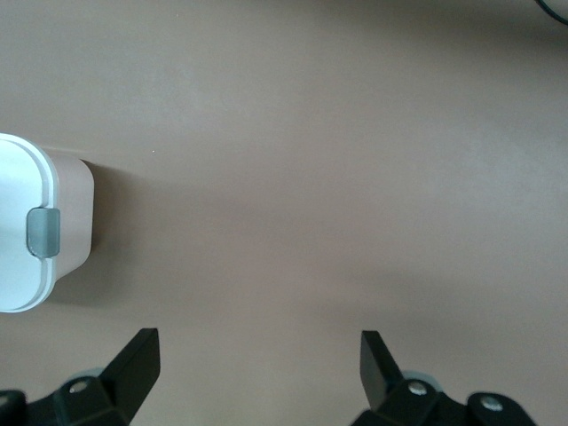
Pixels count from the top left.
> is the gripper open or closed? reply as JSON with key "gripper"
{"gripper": "open"}
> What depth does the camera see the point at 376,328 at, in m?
0.613
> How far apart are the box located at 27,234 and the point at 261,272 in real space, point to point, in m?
0.343
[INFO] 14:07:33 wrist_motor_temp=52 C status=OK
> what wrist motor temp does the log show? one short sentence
The log shows a wrist motor temperature of 52 C.
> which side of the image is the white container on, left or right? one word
Left
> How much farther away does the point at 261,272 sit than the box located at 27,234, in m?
0.161
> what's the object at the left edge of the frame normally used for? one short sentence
It's a container with a lid, normally used for storing things such as food.
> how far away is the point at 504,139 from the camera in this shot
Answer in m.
0.566
